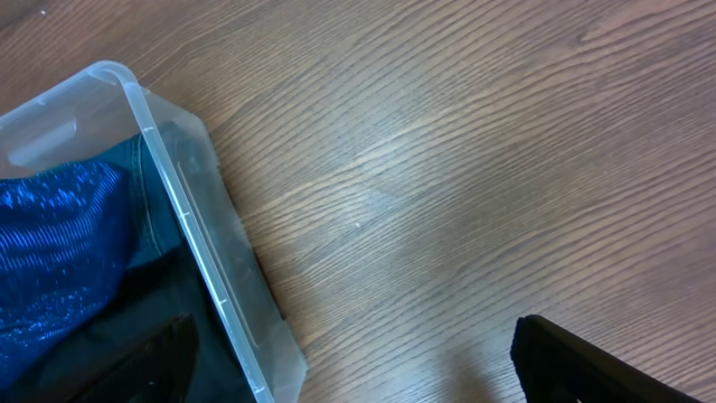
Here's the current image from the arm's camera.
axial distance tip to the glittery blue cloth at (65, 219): 219 mm
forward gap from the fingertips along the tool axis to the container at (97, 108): 289 mm
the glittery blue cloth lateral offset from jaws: left by 267 mm
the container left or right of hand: left
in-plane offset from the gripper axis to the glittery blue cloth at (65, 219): left by 267 mm, down by 82 mm
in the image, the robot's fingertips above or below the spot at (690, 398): above
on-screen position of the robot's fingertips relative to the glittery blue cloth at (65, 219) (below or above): below
